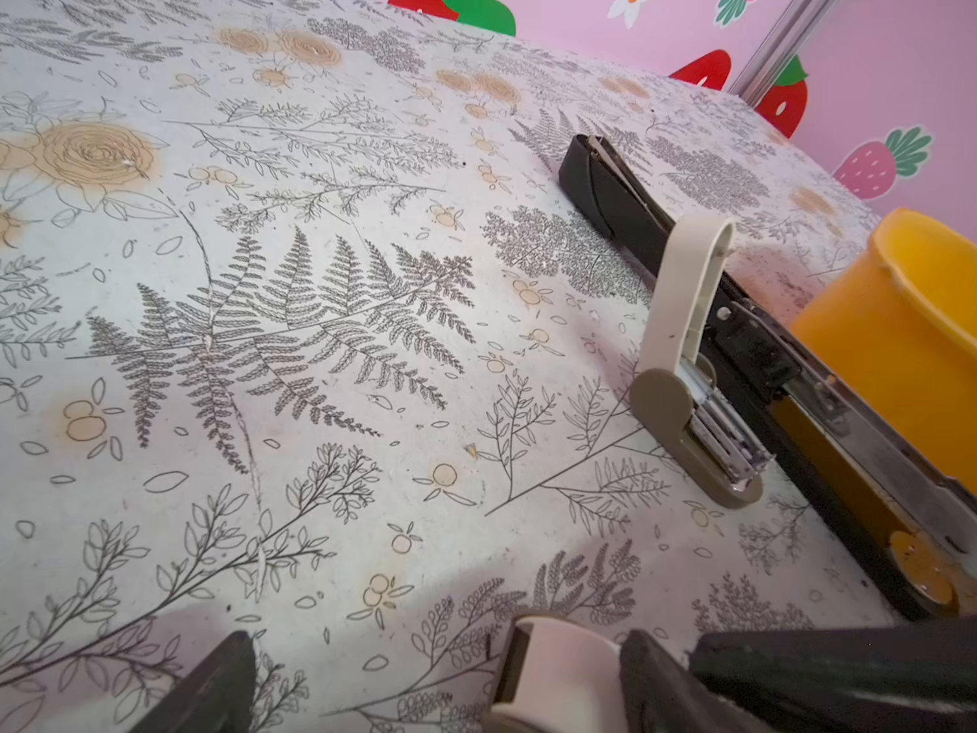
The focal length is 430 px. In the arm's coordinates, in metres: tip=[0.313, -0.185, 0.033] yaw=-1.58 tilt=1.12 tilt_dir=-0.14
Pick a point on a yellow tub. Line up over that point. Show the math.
Yellow tub: at (948, 341)
Going straight down, the gripper lands at: (409, 675)
Error right in the image ≈ 0.221 m
Error up in the image ≈ 0.114 m
Image right, in the arm's axes = (cos(yaw), sin(yaw)) = (cos(-1.58), sin(-1.58)) = (-0.009, -1.000)
Image up, in the arm's axes = (-sin(yaw), cos(yaw)) = (1.000, -0.009)
Move = error right × image right + error up × image up = 0.221 × (-0.009, -1.000) + 0.114 × (1.000, -0.009) = (0.112, -0.222) m
New position = tip + move = (0.313, -0.185) + (0.112, -0.222) = (0.425, -0.407) m
Length of the move = √(0.112² + (-0.222)²) = 0.249 m
Lined up to begin with (within 0.02 m)? 0.249 ≥ 0.02, so no
